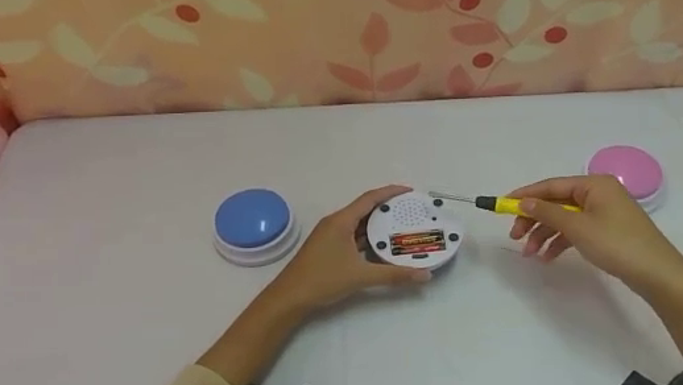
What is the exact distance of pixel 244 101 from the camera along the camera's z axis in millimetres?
764

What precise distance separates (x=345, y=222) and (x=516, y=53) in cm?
30.6

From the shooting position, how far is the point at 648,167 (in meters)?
0.598

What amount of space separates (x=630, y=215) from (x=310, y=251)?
0.260 m

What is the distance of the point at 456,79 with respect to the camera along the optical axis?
0.713 m

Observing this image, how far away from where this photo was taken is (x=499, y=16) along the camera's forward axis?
63.7 cm

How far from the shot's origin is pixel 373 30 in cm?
65.4

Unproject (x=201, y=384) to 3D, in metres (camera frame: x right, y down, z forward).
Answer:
(-0.103, 0.159, 0.479)

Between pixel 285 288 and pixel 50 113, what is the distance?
44.5cm

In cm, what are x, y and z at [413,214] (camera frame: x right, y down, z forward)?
(6.8, 2.3, 57.9)

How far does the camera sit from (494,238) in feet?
1.958

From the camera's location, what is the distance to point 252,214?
0.629 metres

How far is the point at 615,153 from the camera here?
61.9 cm

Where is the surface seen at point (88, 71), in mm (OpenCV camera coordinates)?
(-281, -151, 713)

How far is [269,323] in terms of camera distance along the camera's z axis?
19.96 inches
